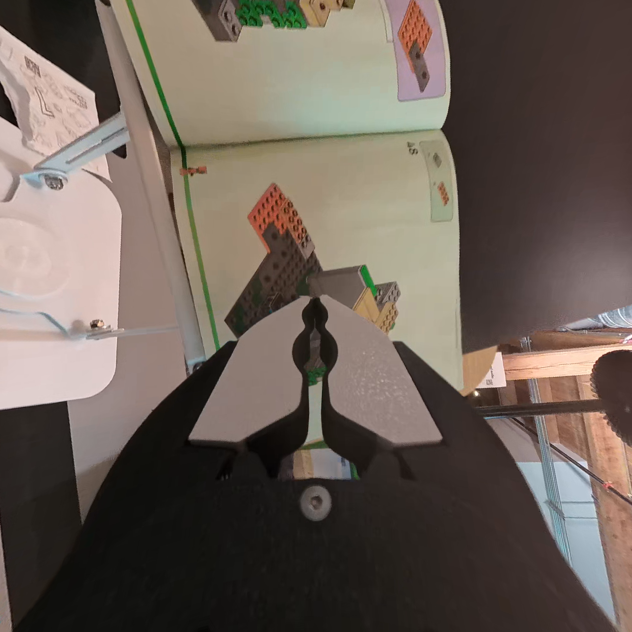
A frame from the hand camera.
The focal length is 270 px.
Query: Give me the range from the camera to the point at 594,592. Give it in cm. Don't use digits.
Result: three hundred forty-two centimetres
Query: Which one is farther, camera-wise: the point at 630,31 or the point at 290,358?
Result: the point at 630,31
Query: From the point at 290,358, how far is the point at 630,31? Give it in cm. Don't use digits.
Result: thirty-eight centimetres
